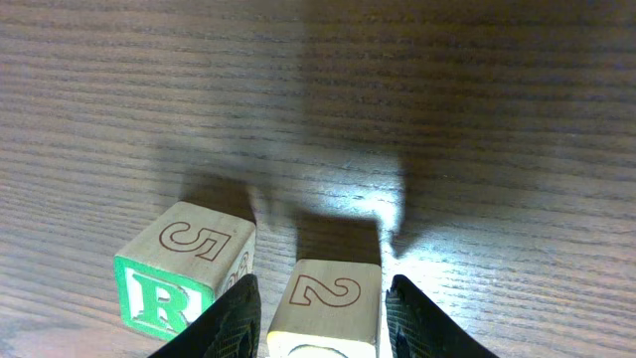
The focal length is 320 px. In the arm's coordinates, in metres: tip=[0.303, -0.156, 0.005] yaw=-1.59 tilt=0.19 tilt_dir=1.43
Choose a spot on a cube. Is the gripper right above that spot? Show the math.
Cube: at (186, 259)
Where the gripper would land: (317, 293)
Offset right in the image: about -0.035 m
Offset up in the image: about 0.013 m
Image right, in the arm's axes = (cos(yaw), sin(yaw)) = (cos(-1.59), sin(-1.59)) = (-0.019, -1.000)
Image up, in the arm's axes = (-sin(yaw), cos(yaw)) = (1.000, -0.019)
Move = offset right * image right + offset up * image up = -0.035 * (-0.019, -1.000) + 0.013 * (1.000, -0.019) = (0.014, 0.035) m
Target = tip + move = (0.303, -0.156) + (0.014, 0.035) = (0.317, -0.121) m
Length of the move = sqrt(0.014^2 + 0.035^2) = 0.038 m
Lined up (within 0.02 m)? 0.038 >= 0.02, so no
